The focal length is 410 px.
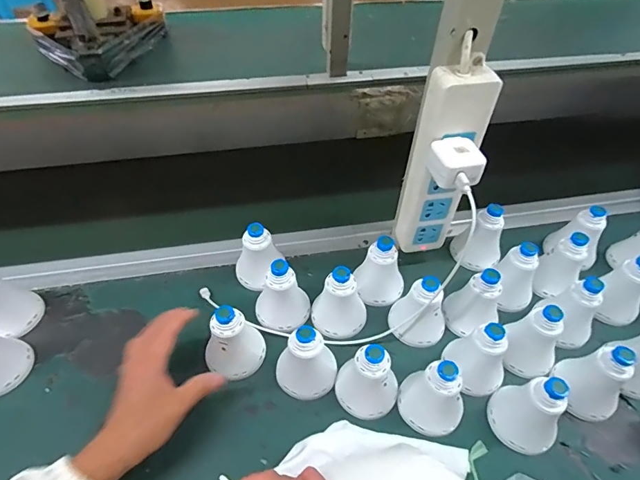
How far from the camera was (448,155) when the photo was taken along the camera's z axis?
37.5 cm

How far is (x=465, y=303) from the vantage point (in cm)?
46.2

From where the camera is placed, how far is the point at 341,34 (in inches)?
32.99

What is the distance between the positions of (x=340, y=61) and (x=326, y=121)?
228mm

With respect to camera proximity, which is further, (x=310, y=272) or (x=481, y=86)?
(x=310, y=272)

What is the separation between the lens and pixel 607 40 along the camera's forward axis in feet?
4.380

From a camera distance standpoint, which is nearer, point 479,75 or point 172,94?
point 479,75

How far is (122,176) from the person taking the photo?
656mm

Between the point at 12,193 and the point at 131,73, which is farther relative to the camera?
the point at 131,73

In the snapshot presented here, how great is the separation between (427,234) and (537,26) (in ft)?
4.206

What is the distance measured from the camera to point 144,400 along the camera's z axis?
34.7 cm

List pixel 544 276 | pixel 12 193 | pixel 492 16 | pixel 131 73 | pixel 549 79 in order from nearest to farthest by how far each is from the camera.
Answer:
pixel 492 16, pixel 544 276, pixel 12 193, pixel 549 79, pixel 131 73

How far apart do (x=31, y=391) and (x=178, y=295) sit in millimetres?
175

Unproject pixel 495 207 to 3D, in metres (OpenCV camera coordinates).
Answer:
(0.217, -0.039, 0.505)

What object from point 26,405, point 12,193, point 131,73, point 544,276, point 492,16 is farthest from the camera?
point 131,73

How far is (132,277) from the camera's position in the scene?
53.0 cm

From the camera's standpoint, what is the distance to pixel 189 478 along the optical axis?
38.3cm

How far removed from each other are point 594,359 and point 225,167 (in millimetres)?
560

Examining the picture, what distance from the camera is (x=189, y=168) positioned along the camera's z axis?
0.663 meters

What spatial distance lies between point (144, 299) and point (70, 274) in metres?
0.108

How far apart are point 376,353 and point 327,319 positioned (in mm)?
102

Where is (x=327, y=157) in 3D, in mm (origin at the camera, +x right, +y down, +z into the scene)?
(14, -148, 740)

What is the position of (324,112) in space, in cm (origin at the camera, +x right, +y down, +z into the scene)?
(0.7, -21.8, 70.7)
